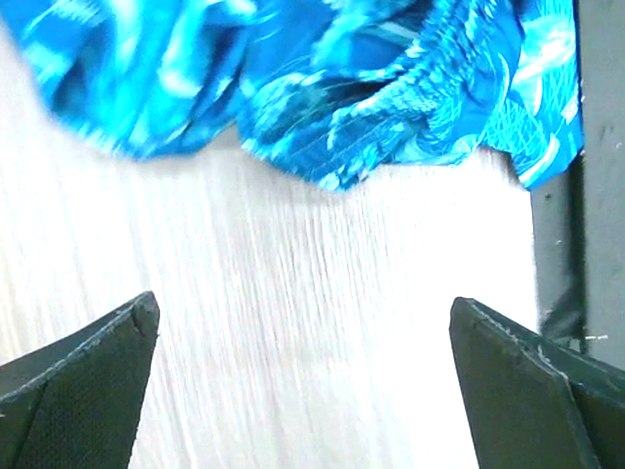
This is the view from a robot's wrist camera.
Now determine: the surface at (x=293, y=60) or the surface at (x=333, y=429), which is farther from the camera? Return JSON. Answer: {"estimate": "surface at (x=333, y=429)"}
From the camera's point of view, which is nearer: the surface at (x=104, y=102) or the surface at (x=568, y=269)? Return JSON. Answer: {"estimate": "surface at (x=104, y=102)"}
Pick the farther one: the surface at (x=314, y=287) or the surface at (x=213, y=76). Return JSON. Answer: {"estimate": "surface at (x=314, y=287)"}
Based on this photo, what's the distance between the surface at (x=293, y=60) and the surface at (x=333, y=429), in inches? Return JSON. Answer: {"estimate_in": 8.7}
